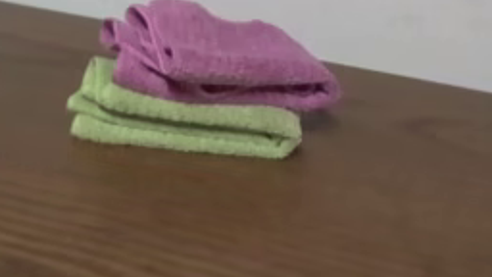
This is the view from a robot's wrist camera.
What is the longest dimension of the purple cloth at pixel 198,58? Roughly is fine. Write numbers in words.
Seventeen centimetres.
